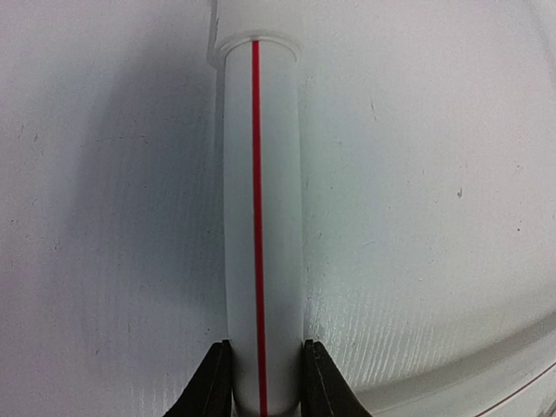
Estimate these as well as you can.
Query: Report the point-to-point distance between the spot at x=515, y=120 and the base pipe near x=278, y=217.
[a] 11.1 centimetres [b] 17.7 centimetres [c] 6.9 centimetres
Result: b
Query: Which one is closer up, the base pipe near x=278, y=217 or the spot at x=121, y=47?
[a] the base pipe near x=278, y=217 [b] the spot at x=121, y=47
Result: a
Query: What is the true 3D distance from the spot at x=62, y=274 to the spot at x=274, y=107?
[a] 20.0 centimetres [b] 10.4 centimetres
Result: b
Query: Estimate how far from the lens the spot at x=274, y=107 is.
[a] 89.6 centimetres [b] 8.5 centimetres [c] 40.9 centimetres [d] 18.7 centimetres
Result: b
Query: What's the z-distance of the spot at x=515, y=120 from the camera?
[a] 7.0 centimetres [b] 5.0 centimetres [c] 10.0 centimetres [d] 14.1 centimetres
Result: d
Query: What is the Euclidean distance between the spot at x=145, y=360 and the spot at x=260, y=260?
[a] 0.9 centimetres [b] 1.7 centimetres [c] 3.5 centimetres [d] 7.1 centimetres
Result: d
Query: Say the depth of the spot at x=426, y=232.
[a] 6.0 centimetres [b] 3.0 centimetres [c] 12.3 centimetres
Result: c
